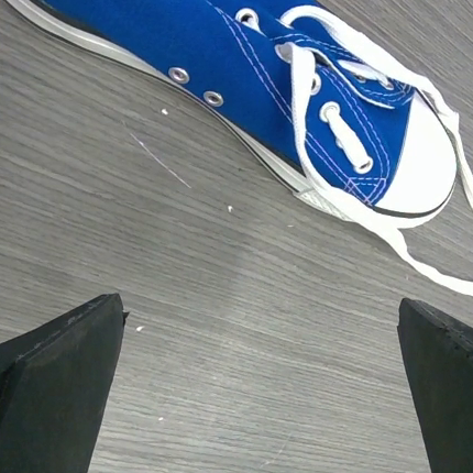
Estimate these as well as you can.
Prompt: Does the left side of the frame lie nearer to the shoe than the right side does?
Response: no

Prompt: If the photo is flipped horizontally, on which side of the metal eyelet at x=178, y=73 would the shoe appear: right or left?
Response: left

